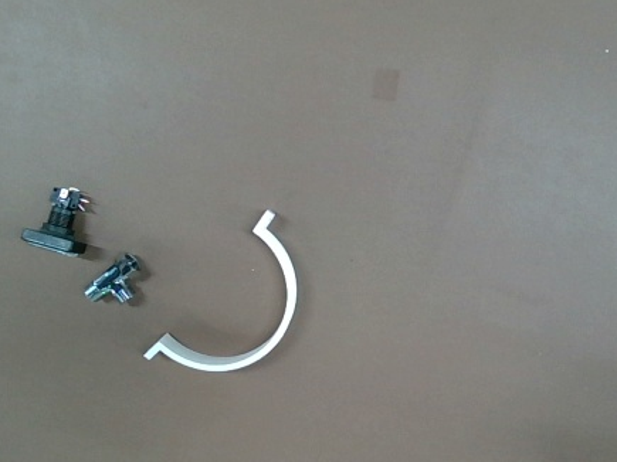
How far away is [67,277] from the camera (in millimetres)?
575

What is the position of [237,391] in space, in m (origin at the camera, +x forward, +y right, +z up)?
(0.572, -0.075, -0.170)

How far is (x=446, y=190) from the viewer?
547mm

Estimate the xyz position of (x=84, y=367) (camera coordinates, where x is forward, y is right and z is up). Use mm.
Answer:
(580, -237, -145)

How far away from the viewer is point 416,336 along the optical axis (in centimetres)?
55.8

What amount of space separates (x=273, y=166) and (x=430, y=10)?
213 millimetres

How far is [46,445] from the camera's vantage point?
0.588 metres

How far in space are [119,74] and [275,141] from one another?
16.6 centimetres

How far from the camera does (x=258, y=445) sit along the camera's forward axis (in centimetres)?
57.5

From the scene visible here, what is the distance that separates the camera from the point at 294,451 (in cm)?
57.3

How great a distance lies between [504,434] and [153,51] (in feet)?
1.735

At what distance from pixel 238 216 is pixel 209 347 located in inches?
5.56

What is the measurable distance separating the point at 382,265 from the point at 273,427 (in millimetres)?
208

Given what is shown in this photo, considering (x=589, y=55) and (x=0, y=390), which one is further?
(x=0, y=390)

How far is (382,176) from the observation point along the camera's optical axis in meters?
0.550

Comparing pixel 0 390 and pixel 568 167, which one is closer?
pixel 568 167

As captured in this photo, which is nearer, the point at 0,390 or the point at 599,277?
the point at 599,277

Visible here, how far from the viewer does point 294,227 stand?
55.8 cm

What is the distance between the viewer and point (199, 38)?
553 millimetres

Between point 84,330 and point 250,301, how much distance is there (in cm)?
17.8

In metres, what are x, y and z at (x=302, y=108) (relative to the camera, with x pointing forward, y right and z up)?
(0.551, -0.005, 0.119)
